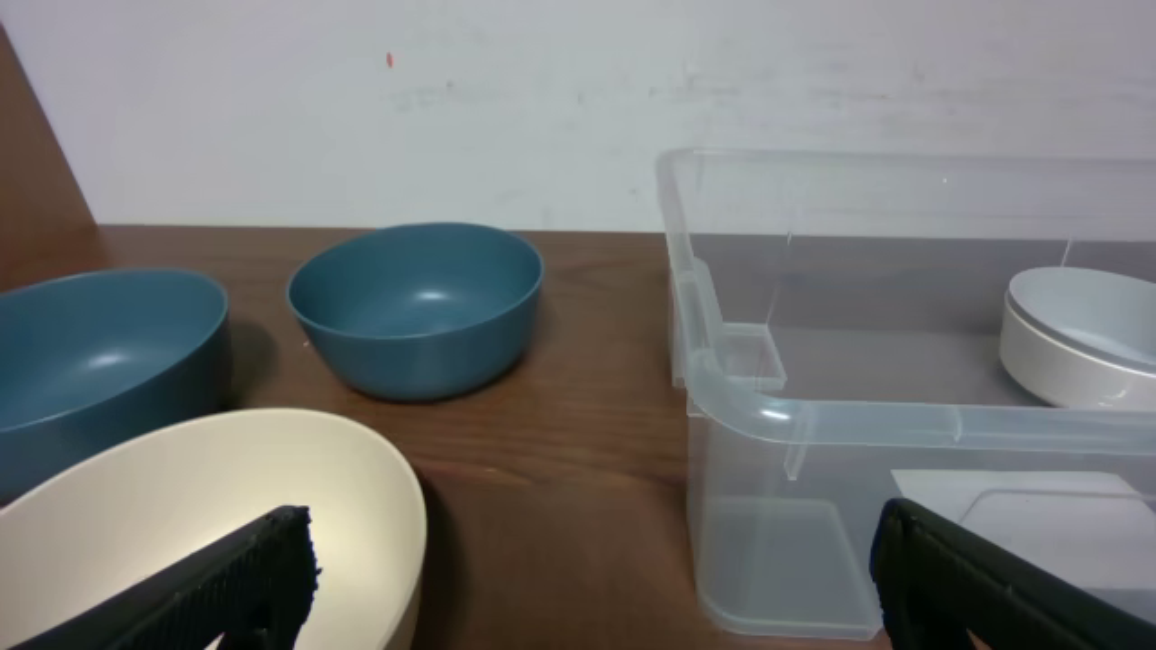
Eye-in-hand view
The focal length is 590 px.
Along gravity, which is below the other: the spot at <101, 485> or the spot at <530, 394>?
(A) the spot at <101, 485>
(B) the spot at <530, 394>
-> (B)
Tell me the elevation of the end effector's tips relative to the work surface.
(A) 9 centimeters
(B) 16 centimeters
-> (B)
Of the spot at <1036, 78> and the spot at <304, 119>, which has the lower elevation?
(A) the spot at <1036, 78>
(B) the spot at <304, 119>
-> (B)
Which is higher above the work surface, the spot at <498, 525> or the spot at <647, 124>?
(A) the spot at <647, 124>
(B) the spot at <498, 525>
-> (A)
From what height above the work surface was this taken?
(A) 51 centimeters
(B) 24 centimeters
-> (B)
